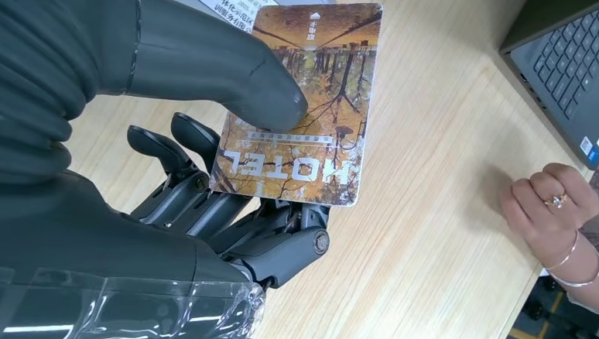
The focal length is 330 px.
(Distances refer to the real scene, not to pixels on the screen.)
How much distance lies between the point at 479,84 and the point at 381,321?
265mm

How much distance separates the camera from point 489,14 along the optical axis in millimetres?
318

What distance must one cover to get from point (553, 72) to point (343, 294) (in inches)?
12.16

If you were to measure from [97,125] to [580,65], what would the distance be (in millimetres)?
456

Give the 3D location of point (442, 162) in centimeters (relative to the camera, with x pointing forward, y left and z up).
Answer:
(34.0, -14.6, 0.7)

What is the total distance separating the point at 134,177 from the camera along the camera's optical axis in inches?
9.26

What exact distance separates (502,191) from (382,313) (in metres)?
0.190

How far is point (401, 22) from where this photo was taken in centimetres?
28.8

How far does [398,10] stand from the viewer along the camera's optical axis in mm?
284

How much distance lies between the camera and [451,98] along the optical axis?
326mm

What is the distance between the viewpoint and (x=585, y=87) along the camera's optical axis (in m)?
0.358

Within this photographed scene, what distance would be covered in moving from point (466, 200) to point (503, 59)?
0.491 feet

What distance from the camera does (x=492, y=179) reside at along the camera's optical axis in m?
0.372

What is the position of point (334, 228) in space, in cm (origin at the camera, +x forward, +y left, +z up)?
(30.7, -3.2, -5.4)

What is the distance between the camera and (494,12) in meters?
0.319

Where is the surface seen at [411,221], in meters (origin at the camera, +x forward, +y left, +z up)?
(0.341, -0.114, -0.054)

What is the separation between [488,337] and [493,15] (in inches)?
15.39

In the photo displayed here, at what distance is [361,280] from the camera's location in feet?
1.089
